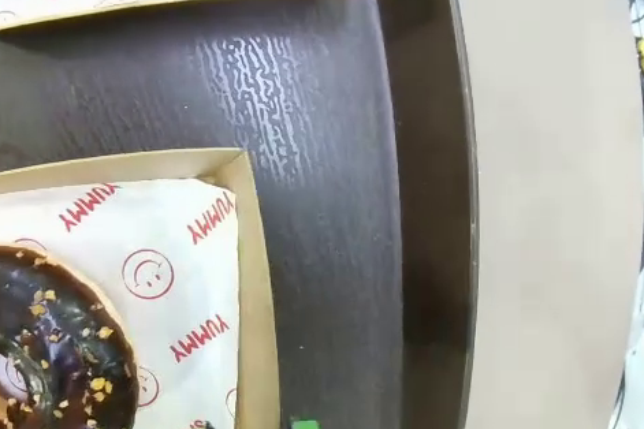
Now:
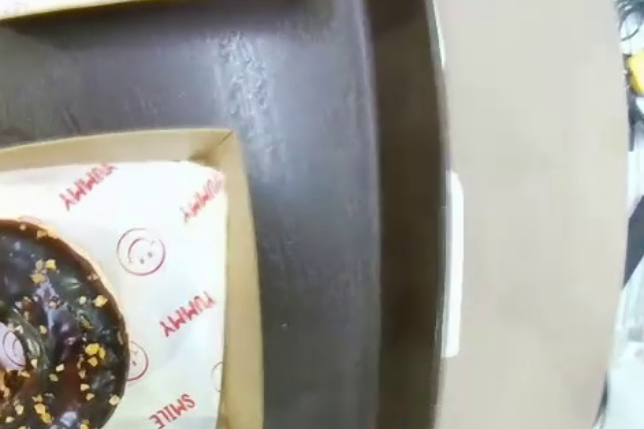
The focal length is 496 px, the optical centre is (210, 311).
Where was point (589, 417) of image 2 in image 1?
[608, 404]
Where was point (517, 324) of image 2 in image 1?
[535, 317]
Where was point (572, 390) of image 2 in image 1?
[590, 381]
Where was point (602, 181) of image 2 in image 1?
[618, 168]
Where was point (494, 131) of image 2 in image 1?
[509, 120]
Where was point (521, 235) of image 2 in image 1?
[538, 226]
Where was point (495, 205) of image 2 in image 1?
[511, 197]
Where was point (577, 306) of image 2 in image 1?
[595, 297]
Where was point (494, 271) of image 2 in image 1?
[511, 264]
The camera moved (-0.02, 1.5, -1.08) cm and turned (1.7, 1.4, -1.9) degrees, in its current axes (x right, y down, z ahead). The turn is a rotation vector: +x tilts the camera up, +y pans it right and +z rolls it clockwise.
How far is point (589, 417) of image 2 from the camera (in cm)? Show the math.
In image 1: (608, 404)
Lens distortion: too large to triangulate
Depth by eye ~ 46.7 cm
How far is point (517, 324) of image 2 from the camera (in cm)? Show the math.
In image 1: (535, 317)
Lens distortion: too large to triangulate
Depth by eye ~ 42.5 cm
